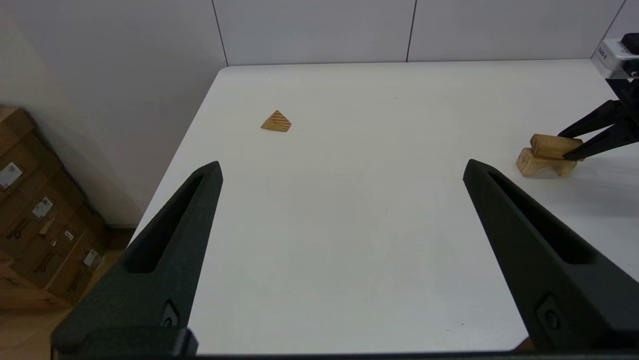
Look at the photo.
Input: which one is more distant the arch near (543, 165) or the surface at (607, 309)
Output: the arch near (543, 165)
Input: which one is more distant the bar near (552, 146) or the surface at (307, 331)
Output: the bar near (552, 146)
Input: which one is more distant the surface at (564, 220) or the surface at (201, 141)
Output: the surface at (201, 141)
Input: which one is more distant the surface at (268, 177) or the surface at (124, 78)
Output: the surface at (124, 78)
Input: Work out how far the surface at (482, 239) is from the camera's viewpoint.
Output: roughly 0.380 metres
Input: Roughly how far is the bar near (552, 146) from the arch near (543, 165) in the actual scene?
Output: roughly 0.029 metres
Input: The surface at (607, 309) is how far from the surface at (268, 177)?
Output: roughly 0.422 metres
